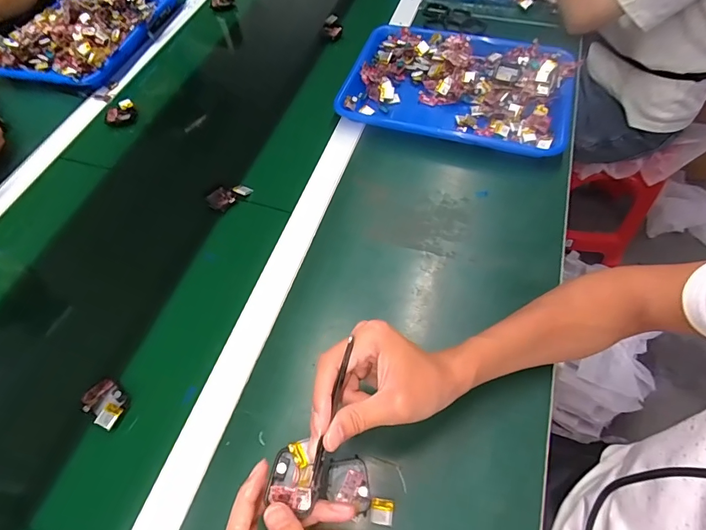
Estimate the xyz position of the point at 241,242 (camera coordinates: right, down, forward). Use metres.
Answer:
(-0.144, -0.029, 0.529)

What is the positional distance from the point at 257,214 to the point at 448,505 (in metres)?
0.395

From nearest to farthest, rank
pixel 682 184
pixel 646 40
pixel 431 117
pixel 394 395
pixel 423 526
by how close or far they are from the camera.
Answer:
pixel 394 395 < pixel 423 526 < pixel 431 117 < pixel 646 40 < pixel 682 184

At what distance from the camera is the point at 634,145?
0.894 meters

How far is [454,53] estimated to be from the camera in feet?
2.187

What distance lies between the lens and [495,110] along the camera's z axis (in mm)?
619

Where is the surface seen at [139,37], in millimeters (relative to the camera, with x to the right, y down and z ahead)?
(-390, -414, 747)

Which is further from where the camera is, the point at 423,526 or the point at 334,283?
the point at 334,283

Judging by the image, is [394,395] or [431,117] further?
[431,117]

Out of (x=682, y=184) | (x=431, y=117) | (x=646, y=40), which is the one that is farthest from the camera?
(x=682, y=184)

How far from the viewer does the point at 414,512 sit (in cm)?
36.7

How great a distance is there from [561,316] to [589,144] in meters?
0.677

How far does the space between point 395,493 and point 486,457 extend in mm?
91

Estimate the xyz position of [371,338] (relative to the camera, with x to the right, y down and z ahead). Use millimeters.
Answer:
(14, 57, 321)

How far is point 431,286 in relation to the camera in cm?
48.3

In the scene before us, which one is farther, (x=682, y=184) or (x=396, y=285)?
(x=682, y=184)

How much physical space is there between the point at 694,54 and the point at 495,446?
83.5 centimetres

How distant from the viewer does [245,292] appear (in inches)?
20.27

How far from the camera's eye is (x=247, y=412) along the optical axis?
0.415 m

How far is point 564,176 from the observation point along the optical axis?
56.6 centimetres

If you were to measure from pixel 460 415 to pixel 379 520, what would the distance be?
4.68 inches

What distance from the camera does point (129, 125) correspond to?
2.180 feet

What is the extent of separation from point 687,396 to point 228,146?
59.88 inches
